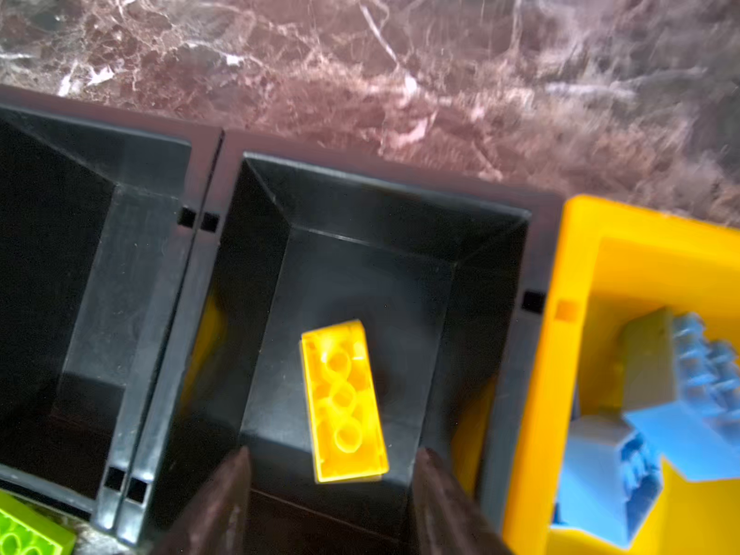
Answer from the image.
(1) which direction does the blue brick at (688,405) need to go to line up with the gripper, right or left as seen in the picture?
Solution: left
(2) Is the yellow bin at (638,261) down or up from the yellow lego at (342,407) as it appears in the image?
Solution: up
(3) Direction to move the green brick at (3,528) so it's aligned with the gripper (right/left, image frame)?
Solution: right
(4) Answer up or down. In the frame, which way is the green brick at (3,528) from the blue brick at (688,405)?
Solution: down
(5) If a person carried the green brick at (3,528) to the blue brick at (688,405), would they be moving it farther from the camera or closer to the camera?
Solution: closer
(6) In the photo, does the yellow bin at (638,261) need to be moved right or left to come in line with the stationary gripper?
Solution: left
